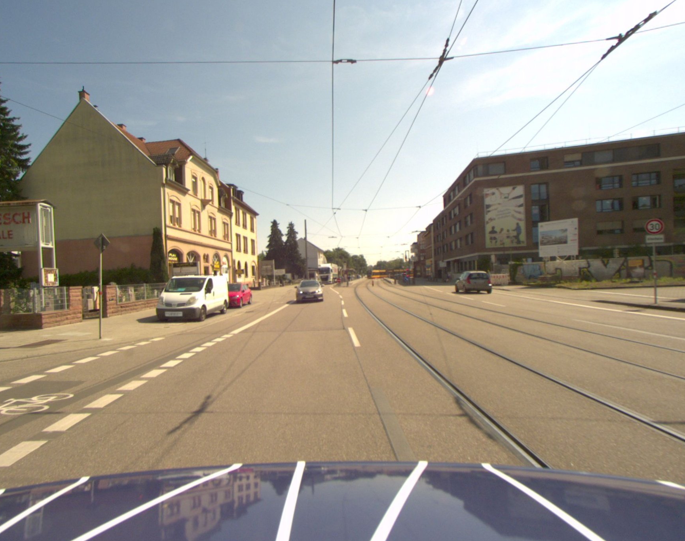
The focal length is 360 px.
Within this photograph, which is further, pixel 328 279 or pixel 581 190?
pixel 328 279

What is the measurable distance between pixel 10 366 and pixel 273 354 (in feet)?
18.2

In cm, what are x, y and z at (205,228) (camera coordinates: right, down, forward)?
(-1358, -407, 3394)

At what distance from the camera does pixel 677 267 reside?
27.8 metres

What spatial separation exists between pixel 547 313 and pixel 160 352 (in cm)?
1305

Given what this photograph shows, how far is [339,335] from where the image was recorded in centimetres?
1004

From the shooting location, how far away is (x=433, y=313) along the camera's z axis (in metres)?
14.8

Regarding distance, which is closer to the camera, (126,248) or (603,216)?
(126,248)

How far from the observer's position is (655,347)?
26.0 ft

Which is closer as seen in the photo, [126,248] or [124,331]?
[124,331]

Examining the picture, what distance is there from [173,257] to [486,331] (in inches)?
984

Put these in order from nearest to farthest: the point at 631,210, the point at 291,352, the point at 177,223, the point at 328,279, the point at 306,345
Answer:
the point at 291,352 → the point at 306,345 → the point at 177,223 → the point at 631,210 → the point at 328,279

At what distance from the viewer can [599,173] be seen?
51103 millimetres

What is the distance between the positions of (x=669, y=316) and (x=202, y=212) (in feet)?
106

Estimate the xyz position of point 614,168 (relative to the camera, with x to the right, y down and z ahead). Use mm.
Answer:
(34046, -12867, 50882)

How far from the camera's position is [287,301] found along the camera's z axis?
25434 mm

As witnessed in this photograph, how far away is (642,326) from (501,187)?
153ft

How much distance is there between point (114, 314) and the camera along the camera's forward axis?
15.0 meters

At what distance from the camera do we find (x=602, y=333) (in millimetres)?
9422

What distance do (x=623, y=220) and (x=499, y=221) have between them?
14.2 meters

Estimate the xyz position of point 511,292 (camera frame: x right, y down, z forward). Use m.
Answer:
(11.32, 1.59, 26.20)

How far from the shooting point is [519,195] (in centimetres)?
5281

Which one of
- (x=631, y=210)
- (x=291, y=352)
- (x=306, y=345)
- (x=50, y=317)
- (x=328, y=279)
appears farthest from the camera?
(x=328, y=279)
